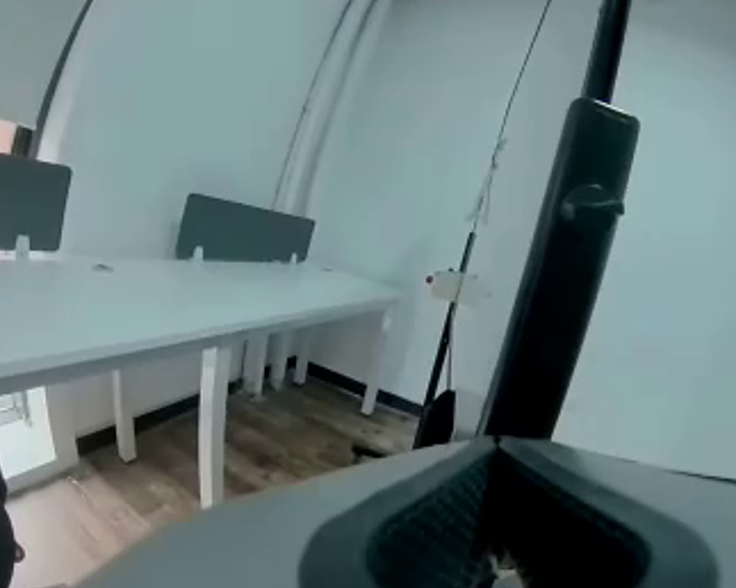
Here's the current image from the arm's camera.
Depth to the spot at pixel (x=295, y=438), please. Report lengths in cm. 170.4 centimetres.
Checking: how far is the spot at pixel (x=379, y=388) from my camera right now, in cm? 218.4 centimetres.
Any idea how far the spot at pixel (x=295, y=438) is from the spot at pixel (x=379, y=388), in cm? 65.6 centimetres.
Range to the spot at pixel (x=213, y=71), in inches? 51.2 inches.
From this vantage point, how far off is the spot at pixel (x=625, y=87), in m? 1.376 metres.
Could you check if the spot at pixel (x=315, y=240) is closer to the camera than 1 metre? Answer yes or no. No.
